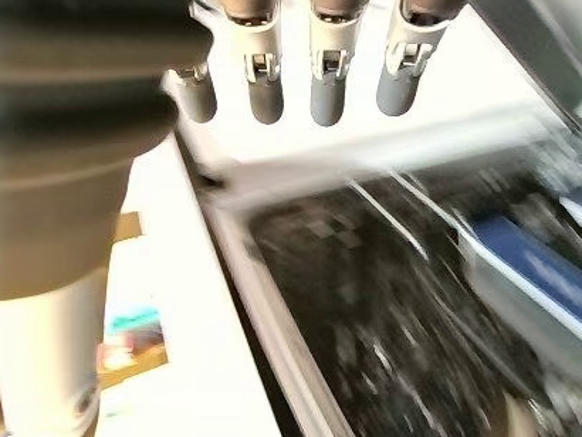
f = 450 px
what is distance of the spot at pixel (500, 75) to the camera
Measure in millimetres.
Maybe 486 mm.
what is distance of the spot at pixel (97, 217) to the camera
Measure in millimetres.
Maybe 67 mm.
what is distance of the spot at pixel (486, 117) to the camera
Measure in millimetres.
Maybe 468 mm.
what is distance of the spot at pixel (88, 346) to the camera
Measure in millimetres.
Maybe 90 mm.
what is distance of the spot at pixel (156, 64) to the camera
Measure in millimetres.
Maybe 60 mm.
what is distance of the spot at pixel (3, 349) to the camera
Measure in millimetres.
Maybe 71 mm.
